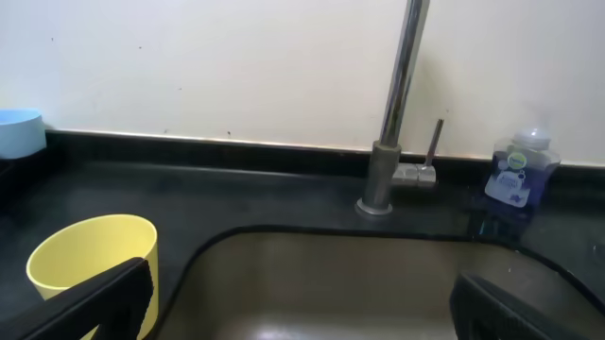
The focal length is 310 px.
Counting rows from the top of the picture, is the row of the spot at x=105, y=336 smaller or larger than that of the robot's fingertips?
Larger.
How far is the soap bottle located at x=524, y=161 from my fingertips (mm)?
448 millimetres.
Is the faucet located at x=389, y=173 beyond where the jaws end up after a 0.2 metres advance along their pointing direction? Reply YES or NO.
YES.
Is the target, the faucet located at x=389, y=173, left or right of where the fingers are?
Right.
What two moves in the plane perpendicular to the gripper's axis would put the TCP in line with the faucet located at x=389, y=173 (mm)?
108 millimetres right; 112 millimetres down.
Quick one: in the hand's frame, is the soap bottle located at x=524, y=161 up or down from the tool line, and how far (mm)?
109 millimetres down.
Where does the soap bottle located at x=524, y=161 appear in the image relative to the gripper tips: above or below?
Above.
